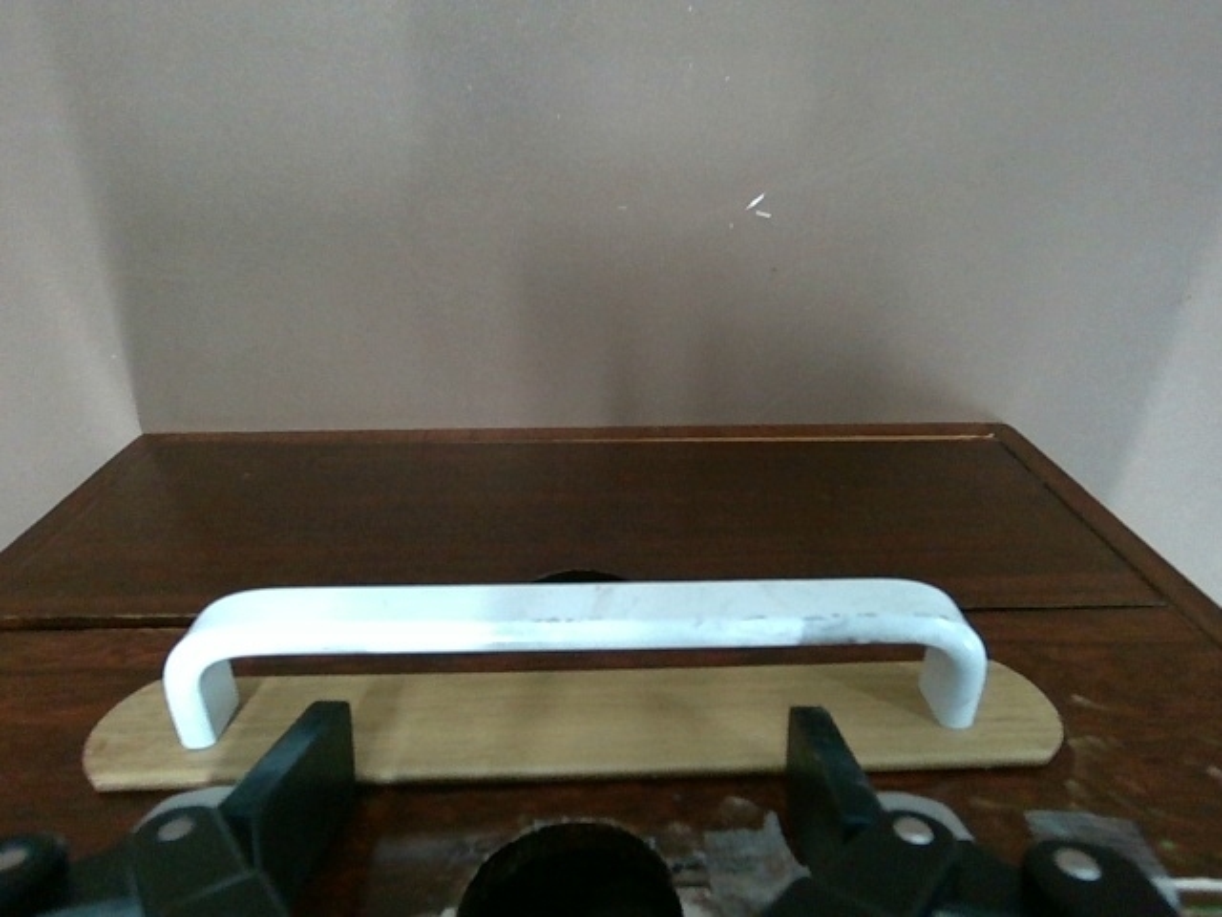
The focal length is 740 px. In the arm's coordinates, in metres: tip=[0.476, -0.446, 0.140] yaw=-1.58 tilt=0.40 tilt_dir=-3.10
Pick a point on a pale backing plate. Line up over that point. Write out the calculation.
Pale backing plate: at (575, 713)
Where the gripper would land: (570, 746)
Offset right in the image ≈ 0.002 m
Offset up in the image ≈ 0.006 m
Image right, in the arm's axes = (cos(yaw), sin(yaw)) = (cos(-1.58), sin(-1.58)) = (-0.009, -1.000)
Image up, in the arm's axes = (-sin(yaw), cos(yaw)) = (1.000, -0.009)
Move = offset right · image right + offset up · image up = 0.002 · (-0.009, -1.000) + 0.006 · (1.000, -0.009) = (0.006, -0.002) m
Goal = tip + move = (0.476, -0.446) + (0.006, -0.002) = (0.482, -0.448) m
Length of the move = √(0.006² + (-0.002)²) = 0.006 m
Lined up already (within 0.02 m)? 0.006 < 0.02, so yes
